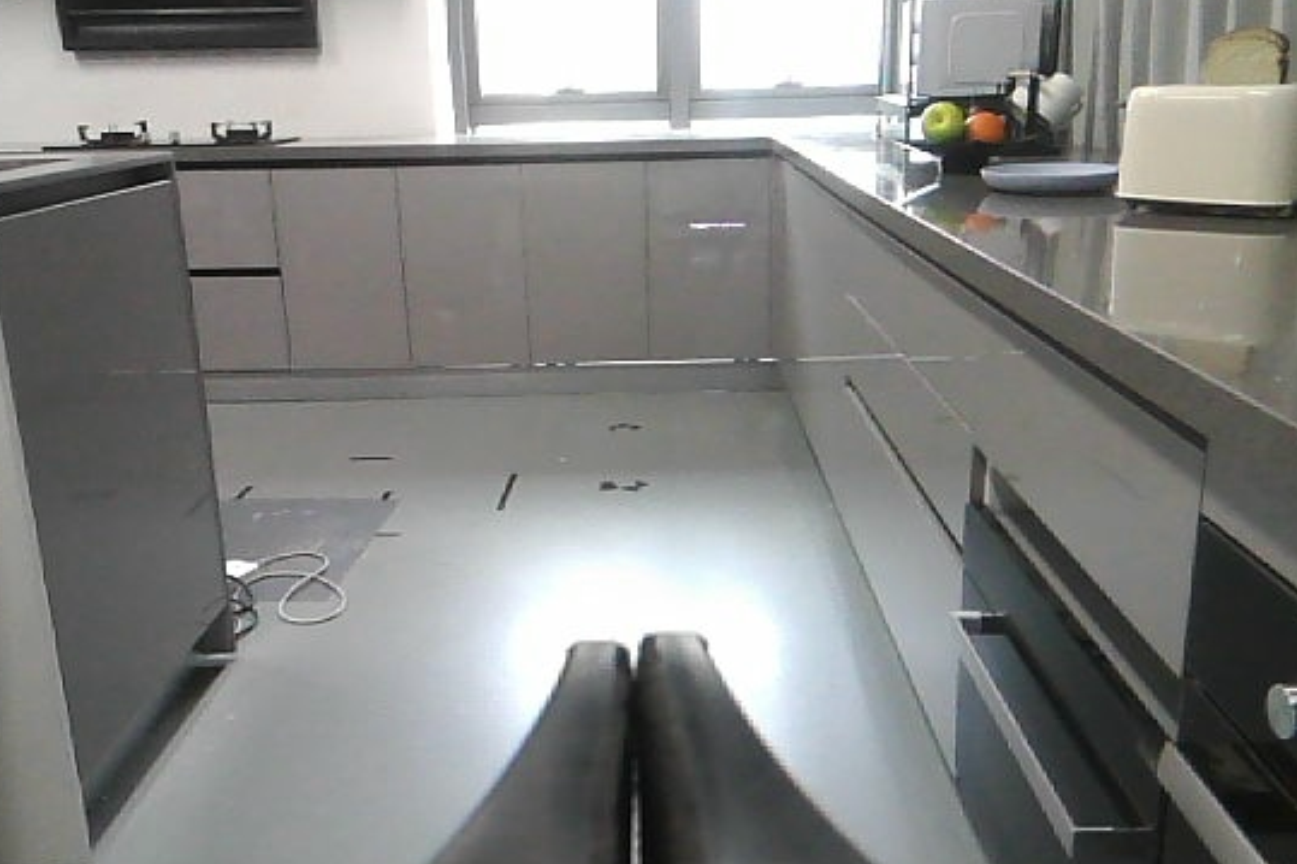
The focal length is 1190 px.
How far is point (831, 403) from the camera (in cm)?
273.0
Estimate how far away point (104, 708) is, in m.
1.692
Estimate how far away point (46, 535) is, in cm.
154.1
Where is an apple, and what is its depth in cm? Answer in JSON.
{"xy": [942, 121], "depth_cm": 221.7}
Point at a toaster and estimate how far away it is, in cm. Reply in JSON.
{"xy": [1204, 145], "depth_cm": 148.3}
